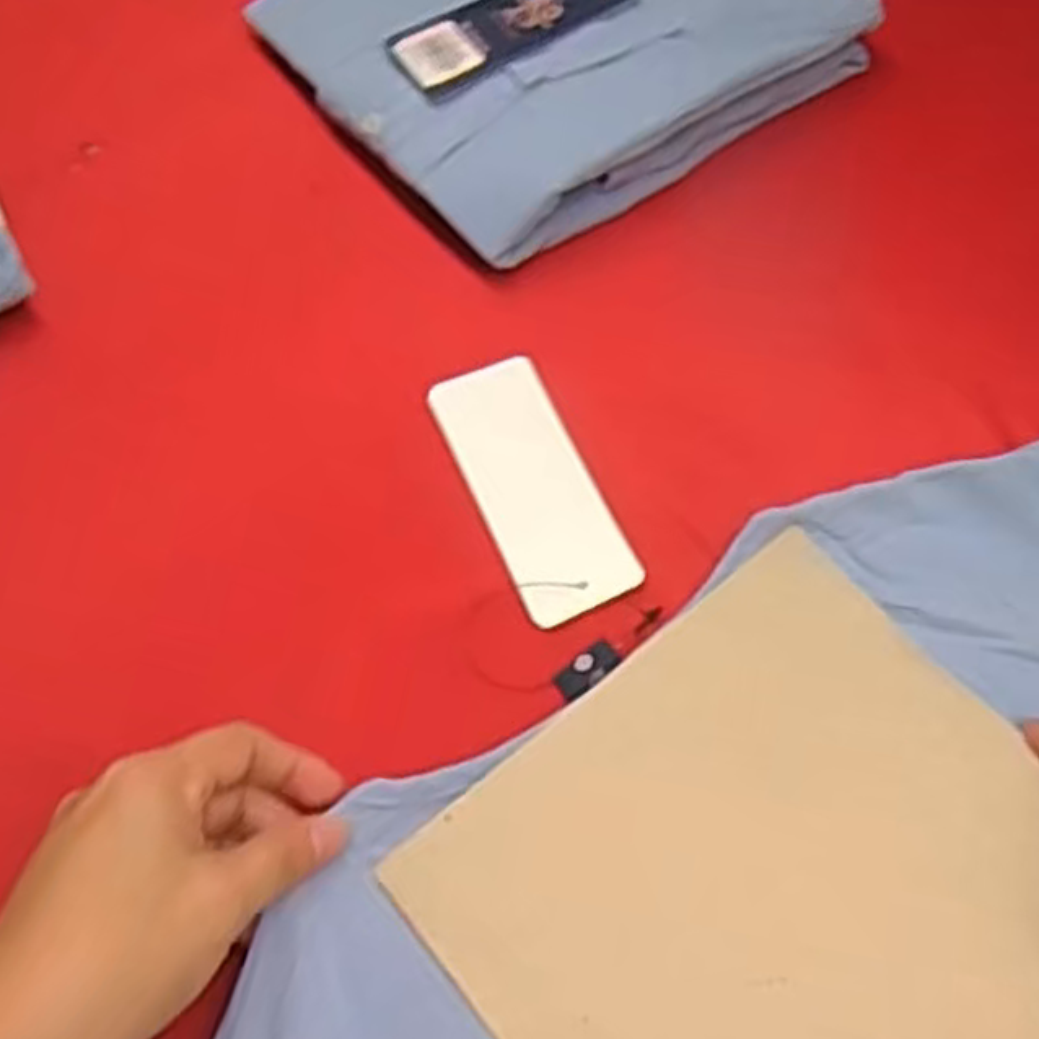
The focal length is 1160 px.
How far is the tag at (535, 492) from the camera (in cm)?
47.9
